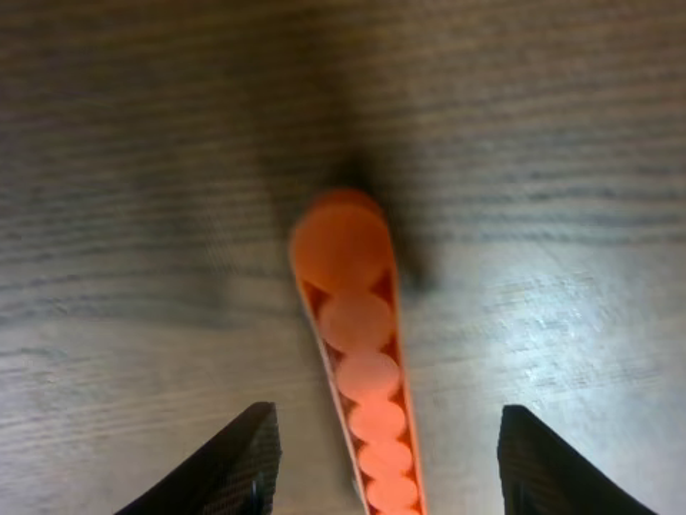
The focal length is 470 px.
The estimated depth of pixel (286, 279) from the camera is 114 millimetres.
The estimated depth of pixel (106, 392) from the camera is 130 millimetres.
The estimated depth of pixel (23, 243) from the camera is 111 millimetres.
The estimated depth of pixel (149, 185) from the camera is 104 millimetres.
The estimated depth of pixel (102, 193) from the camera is 105 millimetres.
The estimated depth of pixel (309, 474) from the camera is 143 millimetres.
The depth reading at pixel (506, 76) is 92 millimetres.
